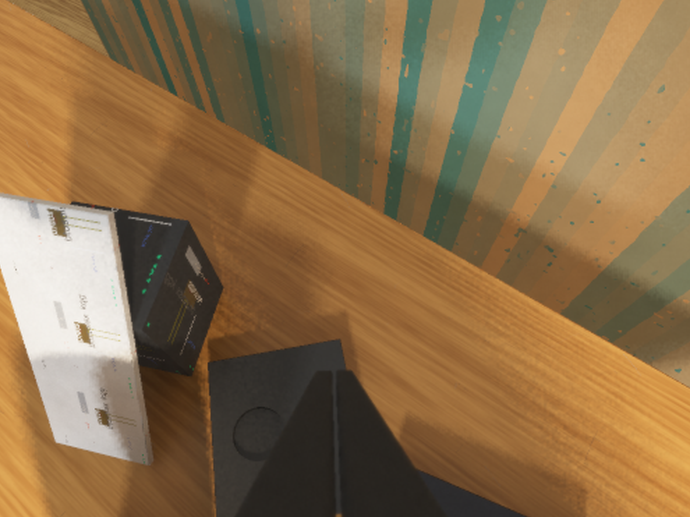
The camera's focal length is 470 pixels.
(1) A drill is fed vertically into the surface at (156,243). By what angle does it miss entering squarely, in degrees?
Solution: 0 deg
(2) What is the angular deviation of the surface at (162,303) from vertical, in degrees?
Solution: 1 deg
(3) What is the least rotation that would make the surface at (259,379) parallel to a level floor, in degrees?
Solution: 0 deg
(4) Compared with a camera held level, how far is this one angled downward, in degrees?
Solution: 60 deg
